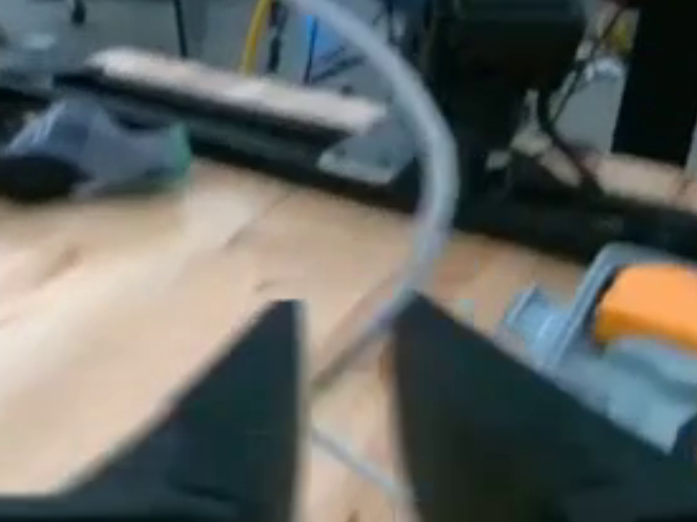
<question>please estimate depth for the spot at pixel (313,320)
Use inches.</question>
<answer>Estimated at 15.8 inches.</answer>
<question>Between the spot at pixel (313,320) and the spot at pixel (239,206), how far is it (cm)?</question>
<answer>Roughly 12.8 centimeters.</answer>
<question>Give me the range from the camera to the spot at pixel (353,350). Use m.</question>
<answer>Looks like 0.383 meters.</answer>
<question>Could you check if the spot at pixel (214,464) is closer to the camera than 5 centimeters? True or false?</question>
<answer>false</answer>
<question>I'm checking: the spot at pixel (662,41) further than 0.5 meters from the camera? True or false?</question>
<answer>true</answer>
